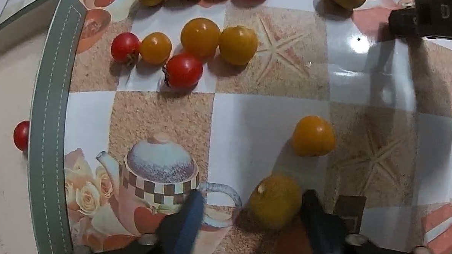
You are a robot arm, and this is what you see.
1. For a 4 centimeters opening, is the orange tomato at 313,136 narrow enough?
Yes.
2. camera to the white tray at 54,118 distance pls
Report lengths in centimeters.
11.4 centimeters.
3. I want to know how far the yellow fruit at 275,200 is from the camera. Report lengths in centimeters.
11.2 centimeters.
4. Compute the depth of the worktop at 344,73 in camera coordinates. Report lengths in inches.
5.2 inches.
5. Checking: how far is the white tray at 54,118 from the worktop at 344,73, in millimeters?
191 millimeters.
